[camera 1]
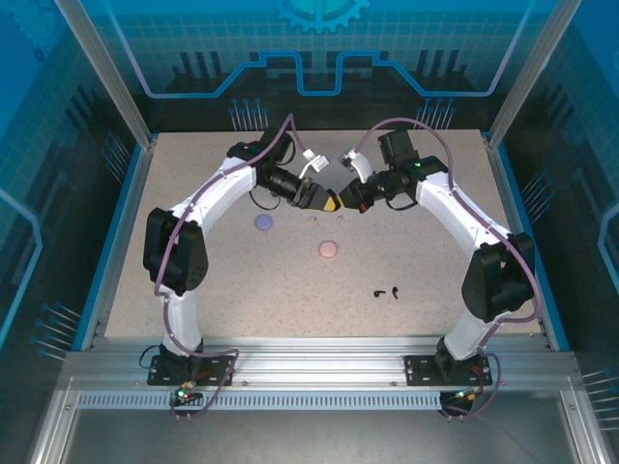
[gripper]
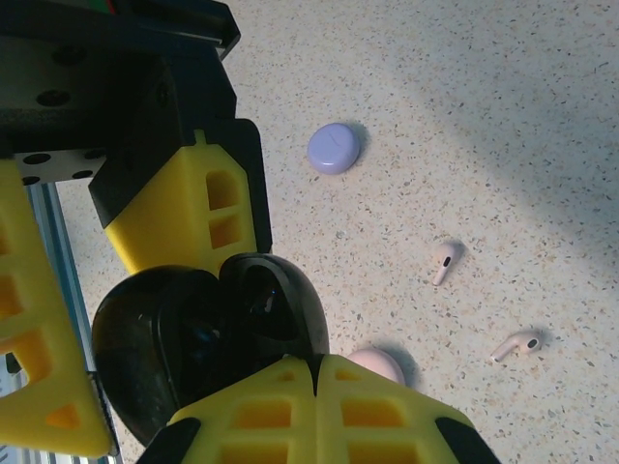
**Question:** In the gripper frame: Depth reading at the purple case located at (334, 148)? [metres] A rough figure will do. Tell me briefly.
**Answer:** About 0.34 meters.

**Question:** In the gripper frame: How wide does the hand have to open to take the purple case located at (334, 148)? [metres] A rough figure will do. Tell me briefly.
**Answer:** Probably around 0.05 meters.

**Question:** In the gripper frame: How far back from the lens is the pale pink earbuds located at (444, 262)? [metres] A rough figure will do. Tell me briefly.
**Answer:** Around 0.27 meters.

